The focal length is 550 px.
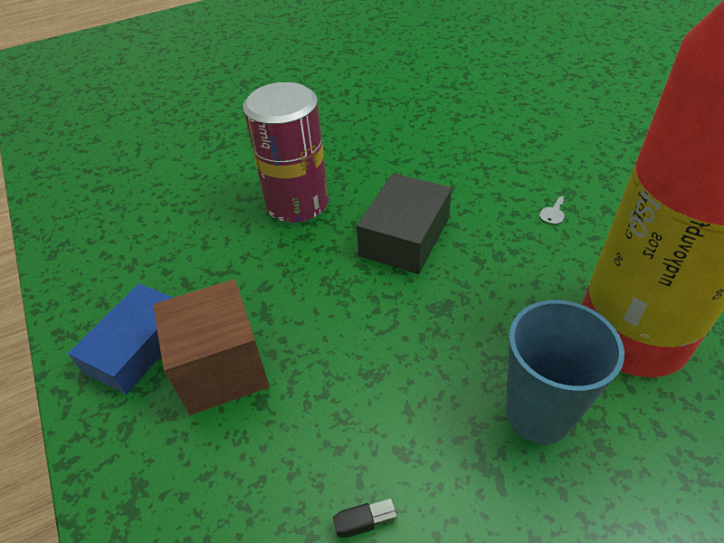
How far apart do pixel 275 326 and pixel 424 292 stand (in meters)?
0.133

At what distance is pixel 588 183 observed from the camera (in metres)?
0.579

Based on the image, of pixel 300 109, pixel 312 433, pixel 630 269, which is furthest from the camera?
pixel 300 109

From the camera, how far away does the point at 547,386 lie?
0.323m

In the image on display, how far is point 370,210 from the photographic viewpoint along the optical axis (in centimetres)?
50.5

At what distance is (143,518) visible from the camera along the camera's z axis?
1.206 ft

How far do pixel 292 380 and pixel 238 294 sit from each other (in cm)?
8.1

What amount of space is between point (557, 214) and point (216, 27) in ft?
2.103

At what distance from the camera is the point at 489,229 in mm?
539

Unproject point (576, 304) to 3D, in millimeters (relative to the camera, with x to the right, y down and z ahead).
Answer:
(139, 21, 358)

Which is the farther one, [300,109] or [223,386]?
[300,109]

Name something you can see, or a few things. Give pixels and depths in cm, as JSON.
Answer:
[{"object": "key", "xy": [553, 214], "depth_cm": 54.6}, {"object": "cup", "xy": [560, 357], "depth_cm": 38.9}, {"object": "block", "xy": [122, 341], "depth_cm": 43.5}, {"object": "can", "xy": [288, 150], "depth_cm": 49.1}]

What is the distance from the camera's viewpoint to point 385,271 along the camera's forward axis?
508 millimetres

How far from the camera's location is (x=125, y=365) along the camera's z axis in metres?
0.421

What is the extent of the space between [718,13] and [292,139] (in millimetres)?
317

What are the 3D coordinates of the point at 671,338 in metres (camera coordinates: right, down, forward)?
(0.215, 0.046, 0.384)

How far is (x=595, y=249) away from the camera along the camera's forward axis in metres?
0.514
